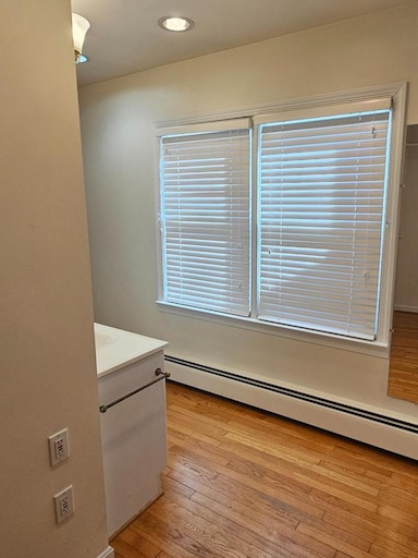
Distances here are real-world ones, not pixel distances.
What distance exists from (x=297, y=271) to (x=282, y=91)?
1.16 meters

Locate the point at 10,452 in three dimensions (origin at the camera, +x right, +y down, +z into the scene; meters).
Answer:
(-0.62, 0.56, 1.24)

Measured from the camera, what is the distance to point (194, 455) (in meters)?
2.24

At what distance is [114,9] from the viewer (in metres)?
1.94

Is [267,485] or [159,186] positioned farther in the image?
[159,186]

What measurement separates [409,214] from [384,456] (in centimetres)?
148

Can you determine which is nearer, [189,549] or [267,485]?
[189,549]

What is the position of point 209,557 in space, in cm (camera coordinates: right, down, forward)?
(2, 121, 156)

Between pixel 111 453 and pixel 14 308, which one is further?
pixel 111 453

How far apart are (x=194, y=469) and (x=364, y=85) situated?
7.94 feet

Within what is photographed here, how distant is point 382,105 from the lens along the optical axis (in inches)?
71.4

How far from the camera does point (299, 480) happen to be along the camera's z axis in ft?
6.38

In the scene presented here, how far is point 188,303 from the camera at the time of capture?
2.98 meters

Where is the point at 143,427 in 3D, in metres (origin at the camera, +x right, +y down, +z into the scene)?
(-0.31, 0.73, 1.81)

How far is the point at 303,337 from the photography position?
235 cm

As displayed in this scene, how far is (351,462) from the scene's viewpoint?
6.66 feet

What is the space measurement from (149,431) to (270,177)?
5.56 feet

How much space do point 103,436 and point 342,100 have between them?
2.15 m

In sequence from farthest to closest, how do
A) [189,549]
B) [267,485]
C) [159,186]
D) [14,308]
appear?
[159,186] → [267,485] → [189,549] → [14,308]

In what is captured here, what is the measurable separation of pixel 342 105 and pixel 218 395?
224 centimetres

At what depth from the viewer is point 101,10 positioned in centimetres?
196

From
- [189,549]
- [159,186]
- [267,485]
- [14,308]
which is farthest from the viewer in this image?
[159,186]

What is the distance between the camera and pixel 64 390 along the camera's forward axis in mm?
1367
